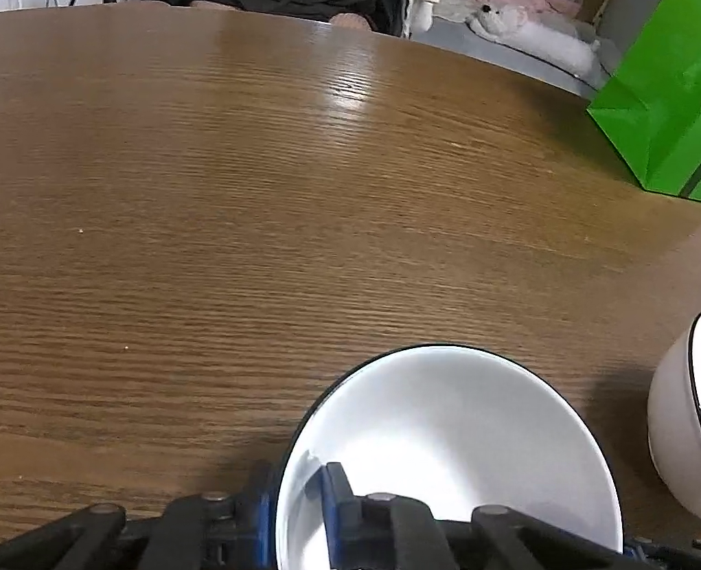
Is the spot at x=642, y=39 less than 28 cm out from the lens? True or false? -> False
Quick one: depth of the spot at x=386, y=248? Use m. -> 0.266 m
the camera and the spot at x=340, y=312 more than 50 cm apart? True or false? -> False
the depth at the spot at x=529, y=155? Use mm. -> 365 mm
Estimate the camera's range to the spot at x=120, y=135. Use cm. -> 26.2 cm
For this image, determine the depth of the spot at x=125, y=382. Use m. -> 0.187 m
